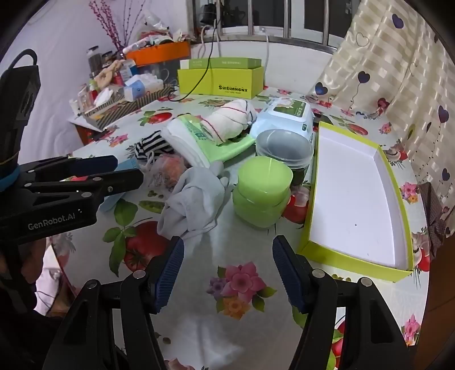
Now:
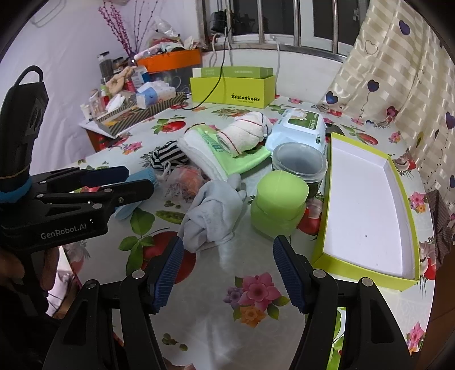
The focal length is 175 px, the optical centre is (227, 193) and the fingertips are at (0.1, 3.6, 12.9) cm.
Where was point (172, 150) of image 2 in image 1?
[156, 140]
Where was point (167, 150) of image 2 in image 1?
[150, 140]
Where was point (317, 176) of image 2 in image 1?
[302, 162]
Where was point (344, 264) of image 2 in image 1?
[333, 253]
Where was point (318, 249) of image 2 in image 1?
[305, 237]
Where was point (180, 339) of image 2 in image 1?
[163, 332]
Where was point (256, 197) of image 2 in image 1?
[238, 183]
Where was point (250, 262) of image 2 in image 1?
[233, 251]
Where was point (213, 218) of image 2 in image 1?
[193, 205]
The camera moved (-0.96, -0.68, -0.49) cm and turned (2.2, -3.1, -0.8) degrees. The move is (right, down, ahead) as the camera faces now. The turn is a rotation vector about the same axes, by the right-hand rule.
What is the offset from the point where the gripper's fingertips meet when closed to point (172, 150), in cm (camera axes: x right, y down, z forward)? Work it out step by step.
Same point in image 1: (156, 140)
Lens distortion: small
With the camera's turn undone = (156, 140) rotated by (-2.2, 3.1, 0.8) degrees = (168, 147)
Disparity in x = 168 - 172 = -4 px, too small to triangulate
Estimated depth ≈ 26.1 cm
Right of the camera ≈ -8.6 cm
Down from the camera ≈ -6.8 cm
From the fingertips = (right, down, depth) - fingertips = (-8.6, -6.8, 26.1) - (0.1, 3.6, 12.9) = (-8.7, -10.4, 13.2) cm
Is that point where the fingertips would close? no
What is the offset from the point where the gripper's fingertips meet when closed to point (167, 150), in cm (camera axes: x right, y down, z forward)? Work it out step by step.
Same point in image 1: (150, 140)
Lens distortion: too large to triangulate
Estimated depth ≈ 26.1 cm
Right of the camera ≈ -9.6 cm
Down from the camera ≈ -6.8 cm
From the fingertips = (right, down, depth) - fingertips = (-9.6, -6.8, 26.1) - (0.1, 3.6, 12.9) = (-9.7, -10.4, 13.2) cm
Is that point where the fingertips would close? no
